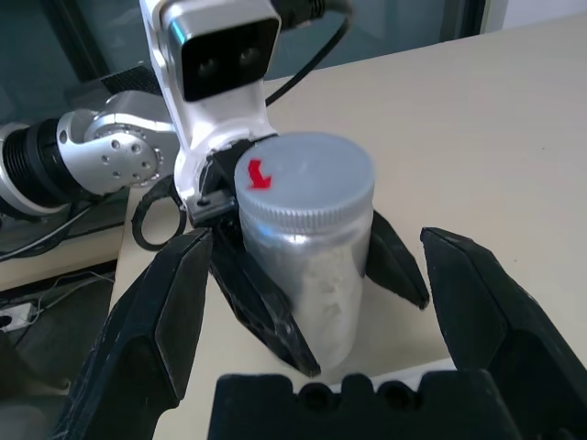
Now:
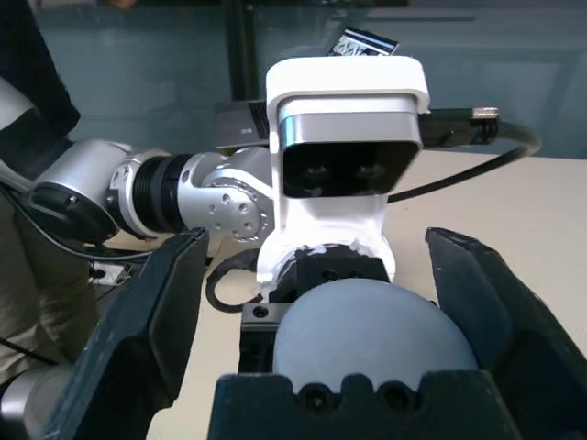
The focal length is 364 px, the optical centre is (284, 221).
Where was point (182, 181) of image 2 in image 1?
[62, 142]
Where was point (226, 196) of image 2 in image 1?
[114, 142]
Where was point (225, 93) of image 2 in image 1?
[71, 79]
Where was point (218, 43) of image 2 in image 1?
[40, 24]
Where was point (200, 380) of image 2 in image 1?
hidden
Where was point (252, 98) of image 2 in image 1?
[103, 75]
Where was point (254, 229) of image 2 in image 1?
[153, 167]
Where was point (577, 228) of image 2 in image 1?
[429, 103]
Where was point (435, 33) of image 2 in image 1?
out of view
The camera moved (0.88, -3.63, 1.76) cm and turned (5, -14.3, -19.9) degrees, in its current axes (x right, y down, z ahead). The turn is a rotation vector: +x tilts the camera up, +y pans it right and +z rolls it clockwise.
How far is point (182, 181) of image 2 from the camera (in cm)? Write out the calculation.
Match in image 1: (62, 142)
Lens distortion: small
Corrected for the turn = (62, 142) rotated by (-5, 14.3, 19.9) degrees = (203, 133)
Parallax in y = 133 - 181 = -48 px
Pixels from centre = 133 - 221 = -88 px
Depth = (focal length * move down - pixels from centre * move ahead) / parallax = (364 * (-3.63) - (-88) * 1.76) / (-48) = (-1321.32 - (-154.88)) / (-48) = -1166.44 / (-48) = 24.3 cm
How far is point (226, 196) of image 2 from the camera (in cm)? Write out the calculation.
Match in image 1: (114, 142)
Lens distortion: small
Corrected for the turn = (114, 142) rotated by (-5, 14.3, 19.9) degrees = (243, 145)
Parallax in y = 145 - 196 = -51 px
Pixels from centre = 145 - 221 = -76 px
Depth = (focal length * move down - pixels from centre * move ahead) / parallax = (364 * (-3.63) - (-76) * 1.76) / (-51) = (-1321.32 - (-133.76)) / (-51) = -1187.56 / (-51) = 23.3 cm
